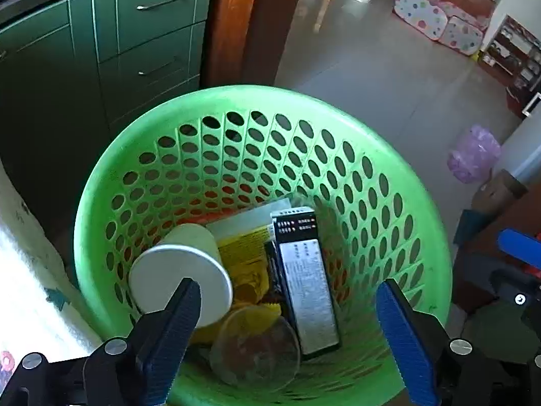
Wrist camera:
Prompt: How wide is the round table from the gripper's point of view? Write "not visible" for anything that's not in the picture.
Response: not visible

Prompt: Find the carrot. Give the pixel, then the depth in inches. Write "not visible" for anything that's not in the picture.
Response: not visible

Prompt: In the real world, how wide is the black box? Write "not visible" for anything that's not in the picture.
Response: 1.7 in

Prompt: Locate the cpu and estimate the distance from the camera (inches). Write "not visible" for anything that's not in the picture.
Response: not visible

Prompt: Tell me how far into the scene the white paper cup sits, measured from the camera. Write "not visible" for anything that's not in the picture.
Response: 8.2 in

